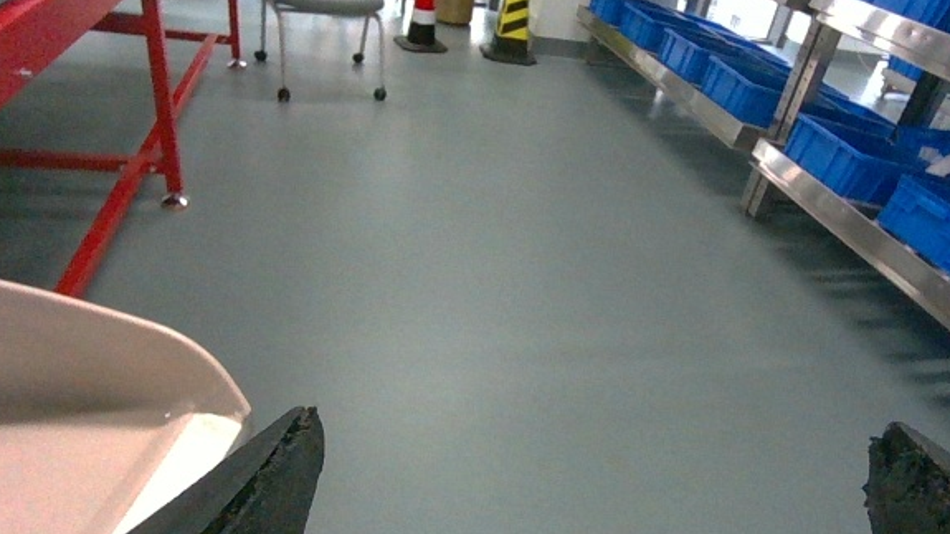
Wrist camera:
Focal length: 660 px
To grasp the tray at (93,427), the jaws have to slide left.
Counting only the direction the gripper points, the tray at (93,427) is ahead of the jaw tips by 9.6 centimetres.
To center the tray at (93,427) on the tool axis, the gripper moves 16.8 centimetres left and 9.4 centimetres down.
